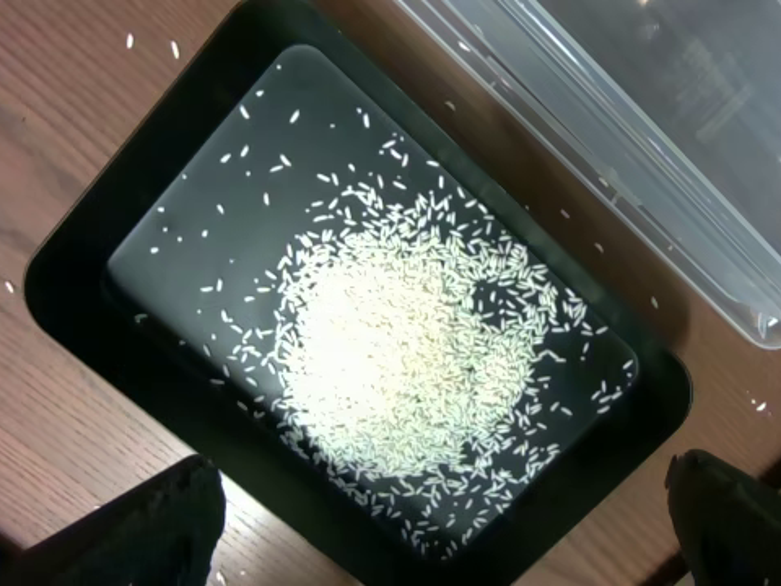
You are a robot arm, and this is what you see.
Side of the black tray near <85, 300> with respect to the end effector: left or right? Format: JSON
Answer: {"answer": "left"}
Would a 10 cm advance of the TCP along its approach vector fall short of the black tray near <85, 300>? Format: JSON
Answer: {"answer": true}
